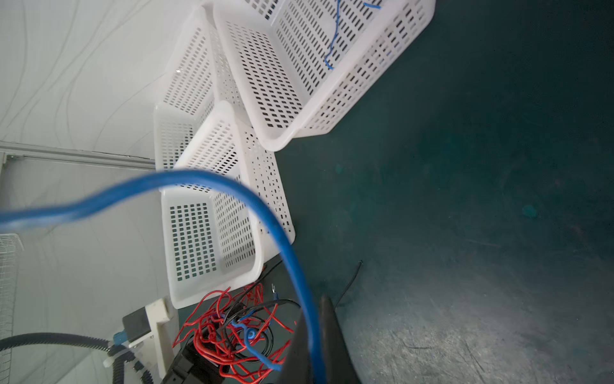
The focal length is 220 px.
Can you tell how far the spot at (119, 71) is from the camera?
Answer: 512 mm
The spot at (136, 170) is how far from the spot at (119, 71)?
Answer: 411 mm
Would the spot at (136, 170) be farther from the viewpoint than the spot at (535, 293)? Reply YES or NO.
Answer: YES
